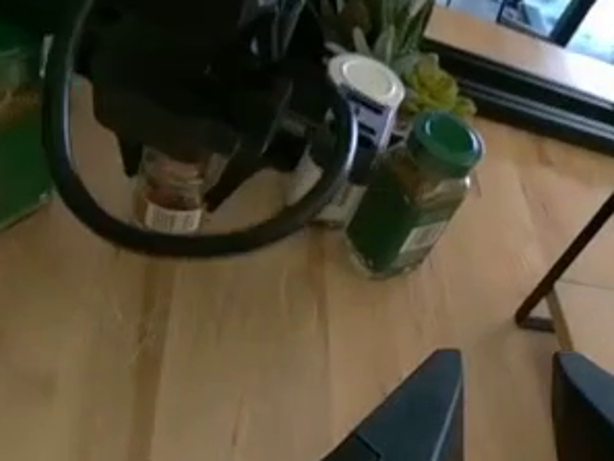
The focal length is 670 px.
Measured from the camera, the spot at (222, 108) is 273 mm away.
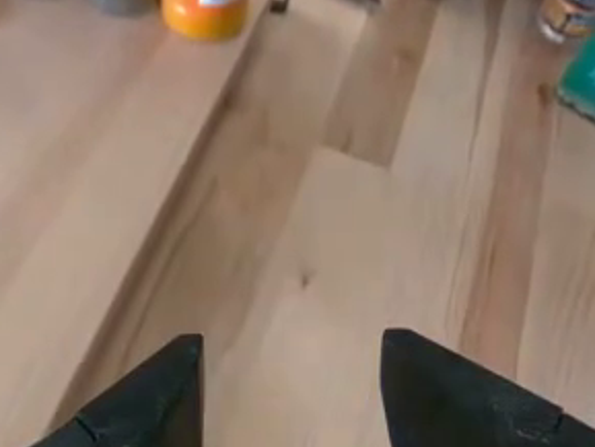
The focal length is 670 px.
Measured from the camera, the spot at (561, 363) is 343 mm away.
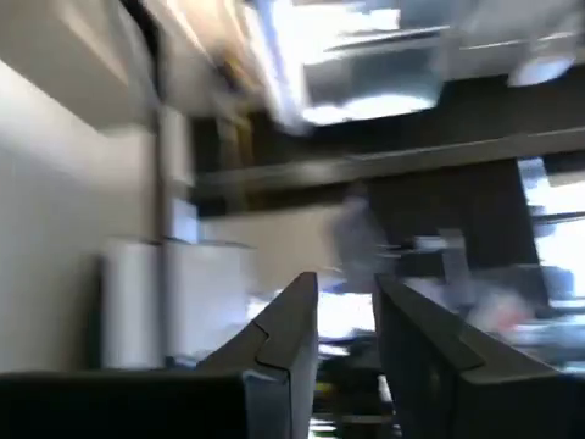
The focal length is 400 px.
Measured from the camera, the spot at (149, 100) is 1747 mm away.
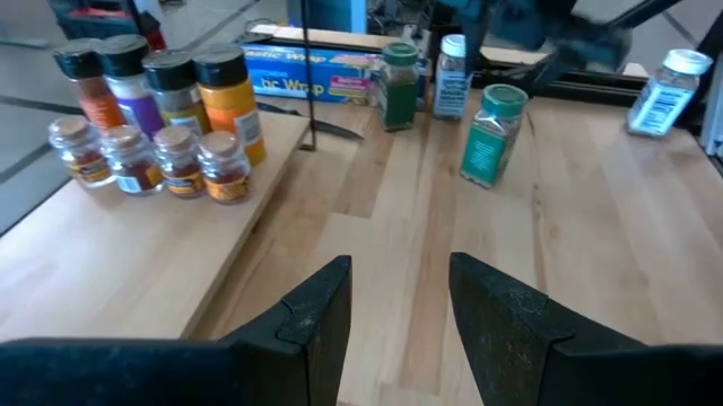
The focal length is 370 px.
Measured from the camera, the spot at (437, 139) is 499 mm away.
